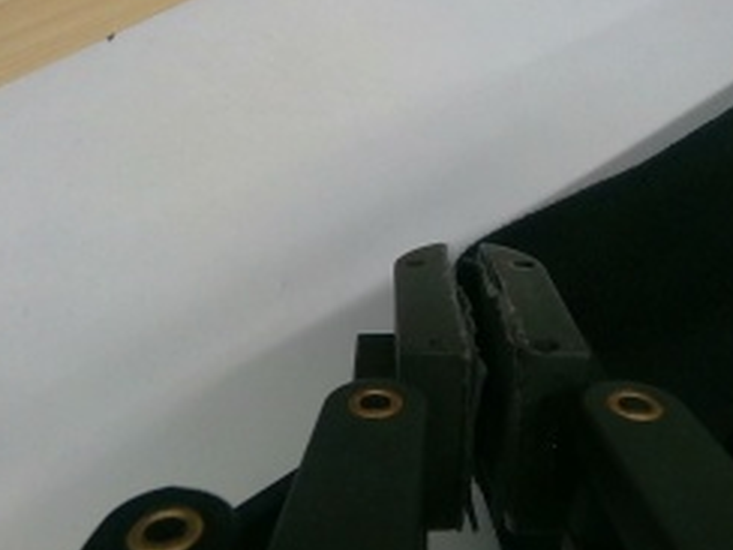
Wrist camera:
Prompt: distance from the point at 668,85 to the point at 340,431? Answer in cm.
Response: 19.9

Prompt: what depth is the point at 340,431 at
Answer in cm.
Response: 7.1

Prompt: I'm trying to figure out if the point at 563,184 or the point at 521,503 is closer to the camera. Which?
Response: point at 521,503

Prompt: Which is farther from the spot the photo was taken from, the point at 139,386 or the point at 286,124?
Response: point at 286,124

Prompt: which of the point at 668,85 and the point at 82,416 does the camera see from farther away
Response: point at 668,85

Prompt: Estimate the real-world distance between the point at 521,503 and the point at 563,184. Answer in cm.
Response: 14.0

